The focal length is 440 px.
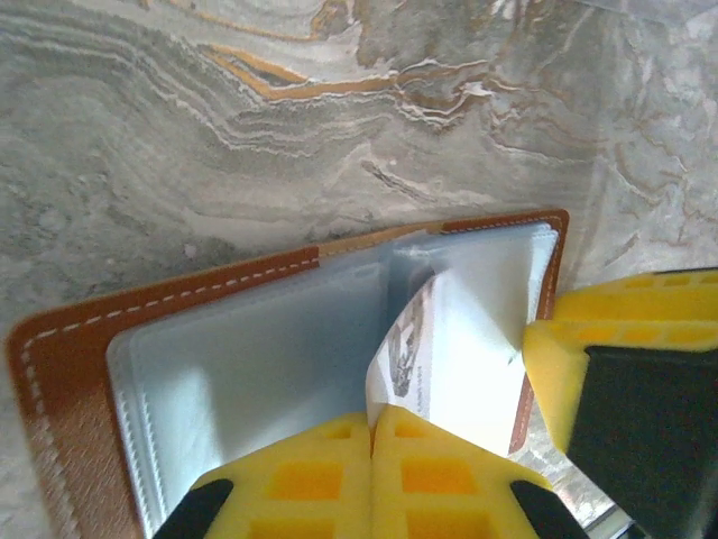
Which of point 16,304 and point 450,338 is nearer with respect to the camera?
point 16,304

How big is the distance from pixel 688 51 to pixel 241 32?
6.86 inches

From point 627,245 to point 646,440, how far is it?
0.11 meters

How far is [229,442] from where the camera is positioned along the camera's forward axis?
0.10 m

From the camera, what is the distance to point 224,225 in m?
0.09

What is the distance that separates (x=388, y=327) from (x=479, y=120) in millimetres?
63

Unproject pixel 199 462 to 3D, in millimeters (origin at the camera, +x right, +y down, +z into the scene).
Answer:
(-38, 45, 102)

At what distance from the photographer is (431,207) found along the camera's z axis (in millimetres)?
124

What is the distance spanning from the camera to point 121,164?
0.263 feet

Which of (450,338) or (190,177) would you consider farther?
(450,338)

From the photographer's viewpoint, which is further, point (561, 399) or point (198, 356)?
point (561, 399)

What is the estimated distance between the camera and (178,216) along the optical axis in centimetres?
8.8

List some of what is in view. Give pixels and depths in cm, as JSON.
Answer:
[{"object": "whitish credit card", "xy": [449, 348], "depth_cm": 12.8}]

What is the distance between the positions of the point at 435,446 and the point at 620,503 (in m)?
0.08

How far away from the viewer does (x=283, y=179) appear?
98 mm

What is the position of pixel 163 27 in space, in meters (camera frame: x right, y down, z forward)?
(-0.035, -0.043, 0.077)

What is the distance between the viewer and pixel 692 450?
0.10 meters

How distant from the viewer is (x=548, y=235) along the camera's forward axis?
5.80 inches
